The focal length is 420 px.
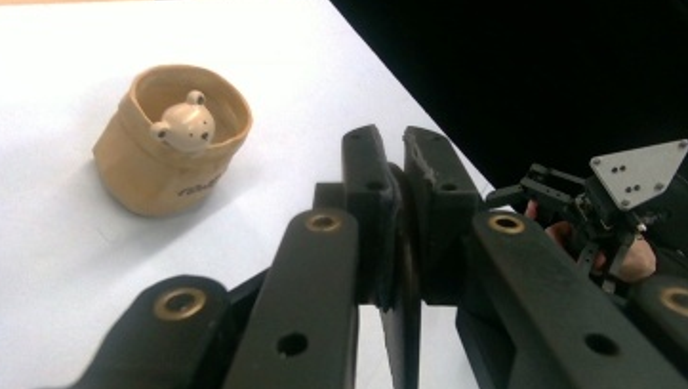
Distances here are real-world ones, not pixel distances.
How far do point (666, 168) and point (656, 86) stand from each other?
3.036 ft

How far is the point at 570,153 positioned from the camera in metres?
1.19

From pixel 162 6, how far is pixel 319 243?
42.5cm

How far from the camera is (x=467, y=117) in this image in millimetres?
1242

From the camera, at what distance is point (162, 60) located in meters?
0.38

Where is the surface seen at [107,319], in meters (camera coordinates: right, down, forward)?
(-0.137, 0.073, 0.245)

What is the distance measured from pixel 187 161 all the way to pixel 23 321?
11.8cm

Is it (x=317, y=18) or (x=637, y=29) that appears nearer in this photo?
(x=317, y=18)

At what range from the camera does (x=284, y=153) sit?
404 millimetres

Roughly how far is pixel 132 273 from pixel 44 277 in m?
0.04

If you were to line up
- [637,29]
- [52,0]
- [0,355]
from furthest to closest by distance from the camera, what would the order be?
[637,29] → [52,0] → [0,355]

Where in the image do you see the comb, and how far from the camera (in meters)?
(401, 317), 0.092 meters

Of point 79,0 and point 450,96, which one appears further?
point 450,96

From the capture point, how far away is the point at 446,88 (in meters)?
1.22

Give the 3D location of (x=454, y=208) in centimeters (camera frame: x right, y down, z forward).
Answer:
(2.3, 0.3, 8.4)

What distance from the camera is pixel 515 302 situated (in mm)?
61

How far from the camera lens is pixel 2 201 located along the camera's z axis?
9.75 inches

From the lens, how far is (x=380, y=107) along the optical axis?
557 mm
